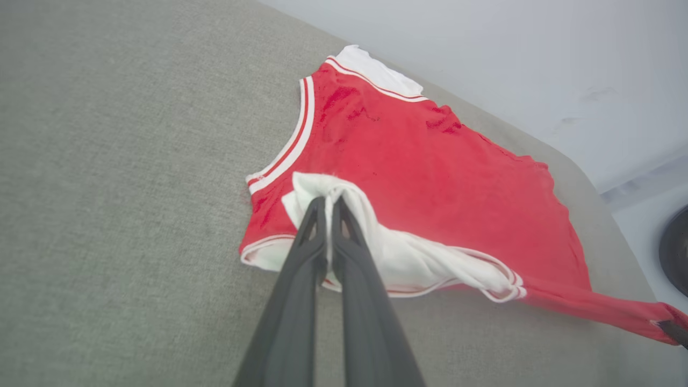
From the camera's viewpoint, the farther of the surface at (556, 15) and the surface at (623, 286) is the surface at (556, 15).
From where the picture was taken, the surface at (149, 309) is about 15.4 cm away.
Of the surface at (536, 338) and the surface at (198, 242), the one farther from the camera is the surface at (536, 338).
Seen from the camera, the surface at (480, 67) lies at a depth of 65.9 cm.
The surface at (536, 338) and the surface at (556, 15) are 65.9 cm apart.
